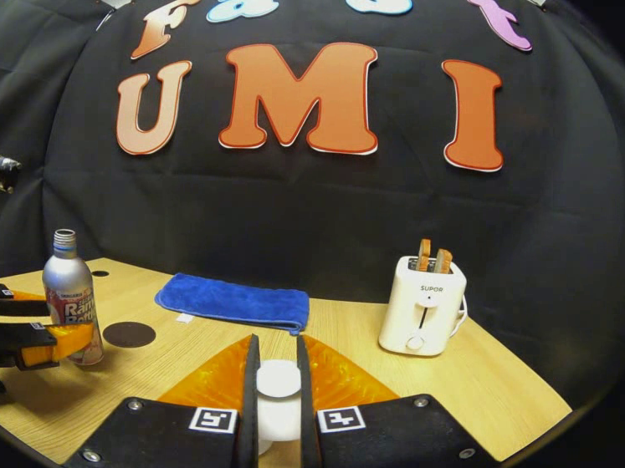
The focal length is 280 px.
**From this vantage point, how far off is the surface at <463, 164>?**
Maybe 50.0 cm.

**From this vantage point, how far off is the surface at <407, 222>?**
Maybe 57.0 cm.

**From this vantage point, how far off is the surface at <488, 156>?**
Maybe 47.9 cm.

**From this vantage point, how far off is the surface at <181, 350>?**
Maybe 35.8 cm.

